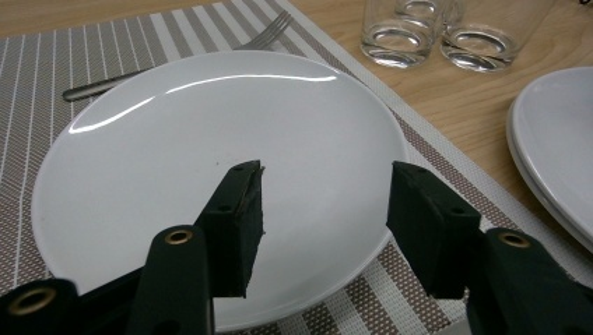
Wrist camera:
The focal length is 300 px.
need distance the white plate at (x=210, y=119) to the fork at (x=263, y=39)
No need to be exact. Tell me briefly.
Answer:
Just about 12 centimeters.
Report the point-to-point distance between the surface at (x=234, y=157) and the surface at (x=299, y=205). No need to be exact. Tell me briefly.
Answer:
Roughly 5 centimeters in a straight line.
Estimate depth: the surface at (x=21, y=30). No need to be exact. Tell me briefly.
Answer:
Somewhere near 30 centimeters.
